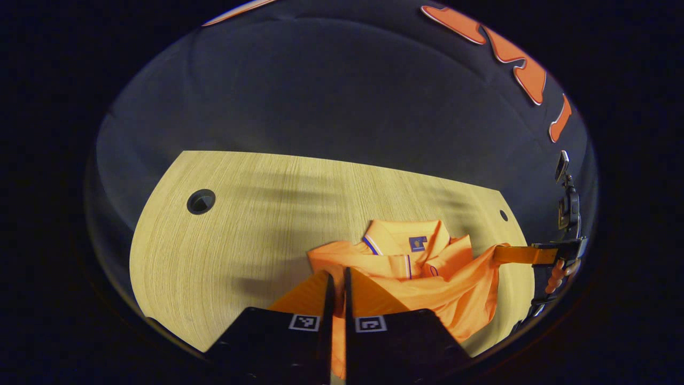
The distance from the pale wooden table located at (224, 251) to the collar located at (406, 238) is 28 centimeters.
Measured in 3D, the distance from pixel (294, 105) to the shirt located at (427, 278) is 36 centimeters.
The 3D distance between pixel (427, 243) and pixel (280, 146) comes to 34 centimeters.
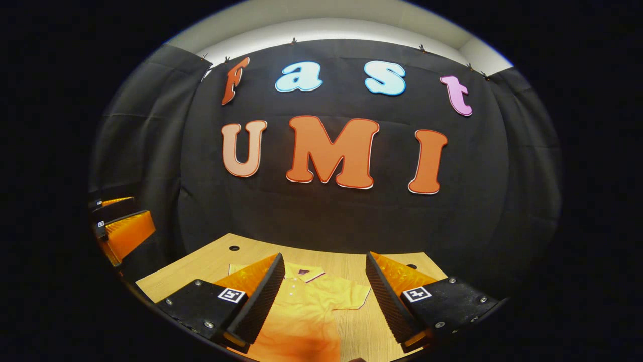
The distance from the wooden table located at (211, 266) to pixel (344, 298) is 48 centimeters.
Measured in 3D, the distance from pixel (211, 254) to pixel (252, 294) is 65 centimeters.
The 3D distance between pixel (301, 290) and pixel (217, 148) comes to 84 centimeters.
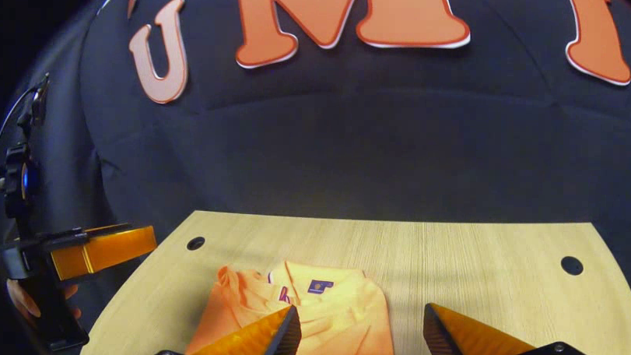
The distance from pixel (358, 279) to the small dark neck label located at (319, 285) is 6 centimeters.
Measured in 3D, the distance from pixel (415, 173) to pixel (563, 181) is 29 centimeters.
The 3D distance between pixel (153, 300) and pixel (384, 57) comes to 62 centimeters.
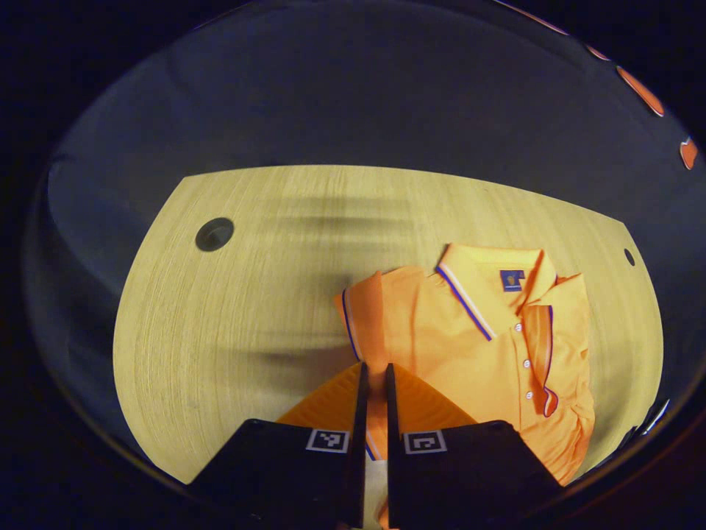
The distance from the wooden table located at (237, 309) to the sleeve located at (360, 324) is 13 centimeters.
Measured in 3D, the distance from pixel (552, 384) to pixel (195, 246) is 45 centimeters.
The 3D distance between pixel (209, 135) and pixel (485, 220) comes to 43 centimeters.
